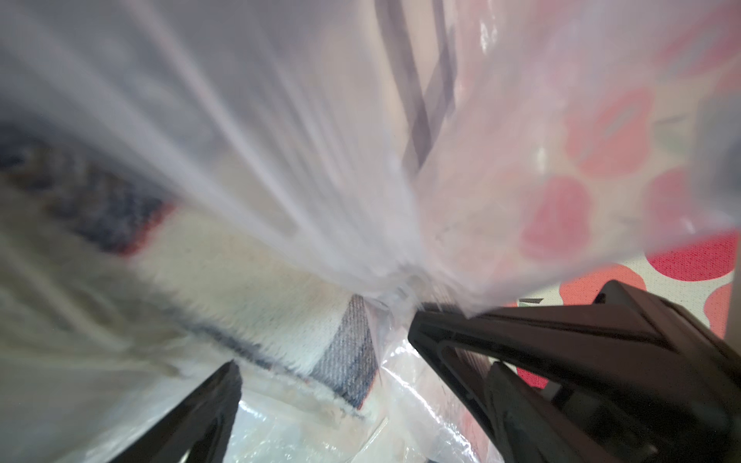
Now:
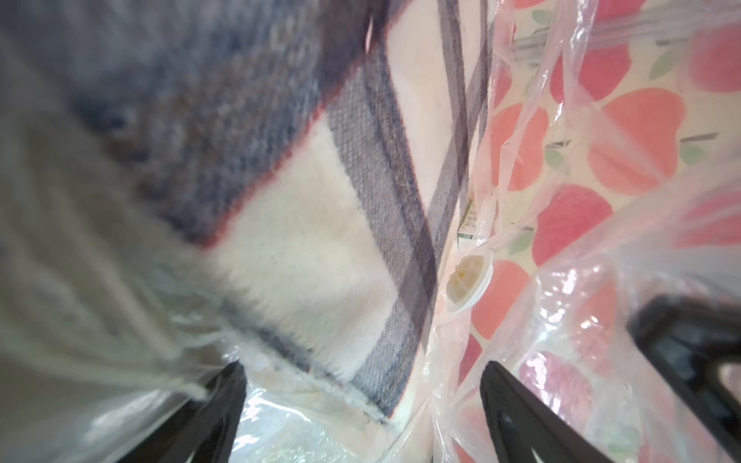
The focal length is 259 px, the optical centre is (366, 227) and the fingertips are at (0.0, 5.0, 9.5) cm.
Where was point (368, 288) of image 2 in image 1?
[314, 287]
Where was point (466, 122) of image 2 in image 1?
[428, 124]
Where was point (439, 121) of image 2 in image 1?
[389, 125]
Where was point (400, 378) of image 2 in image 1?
[366, 371]
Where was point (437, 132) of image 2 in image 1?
[389, 135]
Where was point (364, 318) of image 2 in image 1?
[315, 315]
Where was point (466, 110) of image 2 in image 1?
[425, 112]
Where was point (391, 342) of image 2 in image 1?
[351, 336]
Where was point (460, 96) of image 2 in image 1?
[416, 100]
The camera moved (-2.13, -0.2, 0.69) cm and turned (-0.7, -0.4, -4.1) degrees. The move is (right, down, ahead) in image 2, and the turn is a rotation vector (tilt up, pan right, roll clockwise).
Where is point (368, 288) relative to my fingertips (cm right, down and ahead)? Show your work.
Same point in image 1: (314, 287)
Lens distortion: small
Without the rotation = (314, 287) rotated by (0.7, 0.4, 4.1) degrees = (312, 280)
Shift in x = 312 − 368 = -56 px
Pixels from centre = 312 − 366 = -54 px
Depth = (focal length × move right − pixels from centre × move ahead) ÷ shift = (259 × (-2.13) − (-54) × 0.69) ÷ (-56) = (-551.67 − (-37.26)) ÷ (-56) = -514.41 ÷ (-56) = 9.2 cm
Right of the camera ≈ 0.1 cm
Down from the camera ≈ 2.0 cm
From the fingertips = (right, down, depth) − fingertips = (0.1, 2.0, 9.2) − (0.0, 5.0, 9.5) = (0.1, -3.0, -0.3) cm
Is that point where the fingertips would close? no
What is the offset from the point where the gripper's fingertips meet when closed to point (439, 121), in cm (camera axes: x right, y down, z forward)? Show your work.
Same point in image 1: (389, 125)
Lens distortion: small
Without the rotation = (389, 125) rotated by (0.7, 0.4, 4.1) degrees = (398, 123)
Shift in x = 398 − 439 = -41 px
Pixels from centre = 398 − 366 = 32 px
Depth = (focal length × move right − pixels from centre × move ahead) ÷ shift = (259 × (-2.13) − 32 × 0.69) ÷ (-41) = (-551.67 − 22.08) ÷ (-41) = -573.75 ÷ (-41) = 14.0 cm
Right of the camera ≈ 3.9 cm
Down from the camera ≈ -5.4 cm
From the fingertips = (right, down, depth) − fingertips = (3.9, -5.4, 14.0) − (0.0, 5.0, 9.5) = (3.9, -10.4, 4.5) cm
Is that point where the fingertips would close? no
